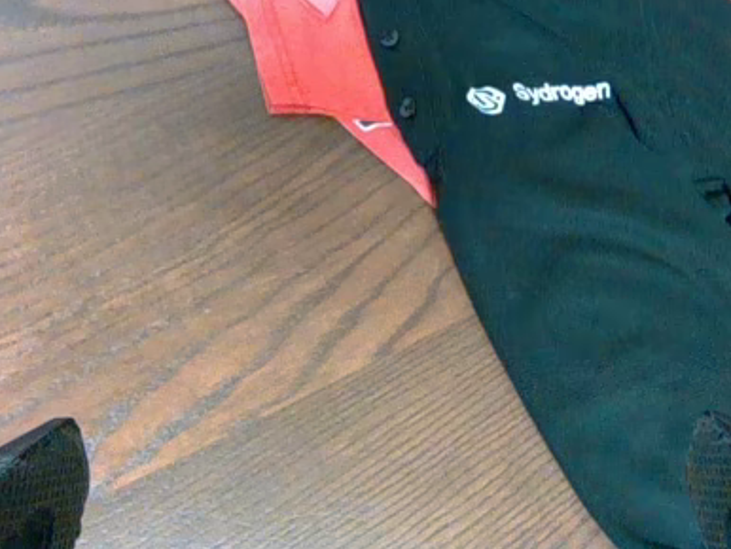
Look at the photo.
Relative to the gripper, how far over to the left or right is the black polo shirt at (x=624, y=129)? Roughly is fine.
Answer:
Right 14cm.
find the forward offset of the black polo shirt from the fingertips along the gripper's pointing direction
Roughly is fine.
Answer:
Approx. 28cm.
